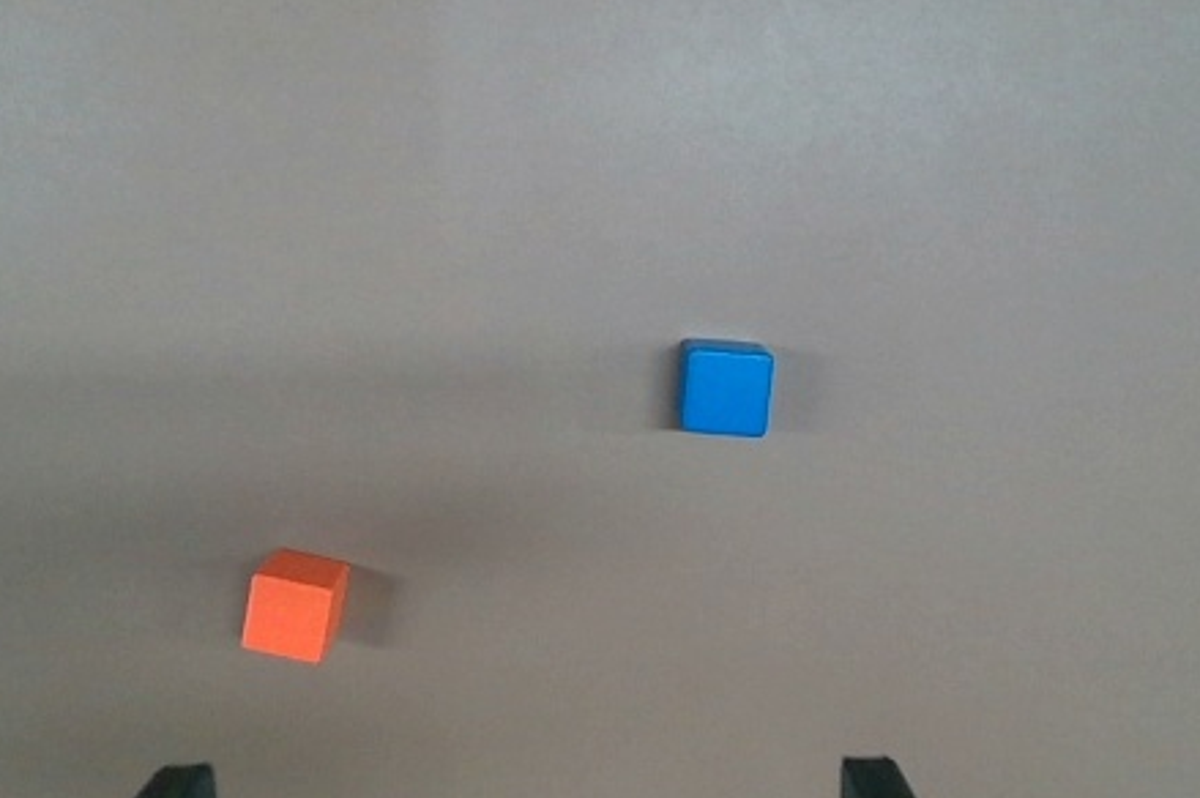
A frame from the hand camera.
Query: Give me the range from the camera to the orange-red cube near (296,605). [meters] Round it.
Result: 0.64 m.
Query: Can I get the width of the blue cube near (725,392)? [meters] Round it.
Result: 0.05 m.
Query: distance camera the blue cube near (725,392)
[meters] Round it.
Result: 0.61 m.
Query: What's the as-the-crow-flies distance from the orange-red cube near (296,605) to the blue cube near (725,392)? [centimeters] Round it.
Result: 29 cm.
